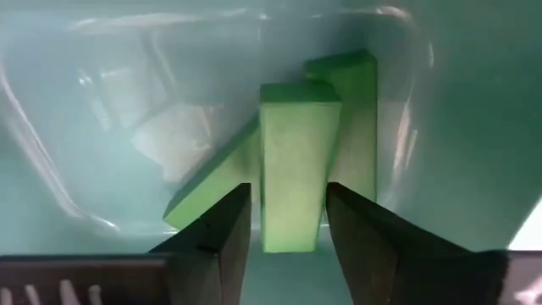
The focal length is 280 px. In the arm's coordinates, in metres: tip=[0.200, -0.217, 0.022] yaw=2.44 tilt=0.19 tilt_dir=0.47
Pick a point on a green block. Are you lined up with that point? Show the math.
Green block: at (291, 169)
Where the gripper would land: (296, 198)
Offset right in the image ≈ -0.002 m
Offset up in the image ≈ 0.015 m
Image right, in the arm's axes = (cos(yaw), sin(yaw)) = (cos(2.44), sin(2.44)) = (-0.764, 0.645)
Image up, in the arm's axes = (-sin(yaw), cos(yaw)) = (-0.645, -0.764)
Move = offset right * image right + offset up * image up = -0.002 * (-0.764, 0.645) + 0.015 * (-0.645, -0.764) = (-0.008, -0.013) m
New position = tip + move = (0.200, -0.217) + (-0.008, -0.013) = (0.192, -0.230) m
Length of the move = sqrt((-0.008)^2 + (-0.013)^2) = 0.015 m
Lined up (within 0.02 m)? 0.015 < 0.02, so yes
